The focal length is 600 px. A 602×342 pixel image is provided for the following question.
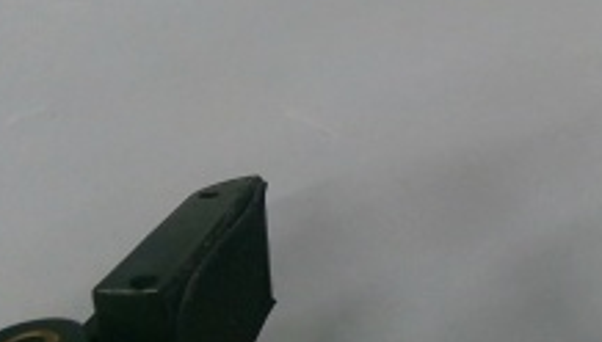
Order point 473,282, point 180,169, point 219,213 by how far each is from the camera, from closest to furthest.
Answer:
point 219,213 < point 473,282 < point 180,169

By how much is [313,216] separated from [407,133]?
0.030 m

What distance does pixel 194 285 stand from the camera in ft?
0.244

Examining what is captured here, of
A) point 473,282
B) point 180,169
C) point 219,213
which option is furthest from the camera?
point 180,169

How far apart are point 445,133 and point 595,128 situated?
0.118 ft

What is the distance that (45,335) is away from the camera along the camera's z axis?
72mm

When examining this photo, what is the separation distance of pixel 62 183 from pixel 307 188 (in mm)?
56

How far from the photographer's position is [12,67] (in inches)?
6.47

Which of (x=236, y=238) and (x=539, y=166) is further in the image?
(x=539, y=166)

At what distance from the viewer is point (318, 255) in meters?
0.131

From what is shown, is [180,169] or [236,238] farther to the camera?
[180,169]

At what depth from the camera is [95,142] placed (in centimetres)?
15.1

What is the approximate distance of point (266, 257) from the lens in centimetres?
10.0

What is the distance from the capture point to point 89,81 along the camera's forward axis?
0.159 metres

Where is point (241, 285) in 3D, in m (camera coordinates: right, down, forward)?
(-0.008, 0.017, 0.089)

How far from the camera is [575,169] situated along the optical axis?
5.11 inches

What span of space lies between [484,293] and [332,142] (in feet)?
0.162

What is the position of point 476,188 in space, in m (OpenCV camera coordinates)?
(0.040, 0.004, 0.132)

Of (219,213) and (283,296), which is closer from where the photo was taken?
(219,213)

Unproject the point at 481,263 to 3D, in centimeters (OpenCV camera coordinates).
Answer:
(3.9, 2.0, 12.4)

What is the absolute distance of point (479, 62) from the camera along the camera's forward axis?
0.480 feet

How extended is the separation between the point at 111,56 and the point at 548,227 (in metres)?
0.115

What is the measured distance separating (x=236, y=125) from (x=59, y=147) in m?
0.041
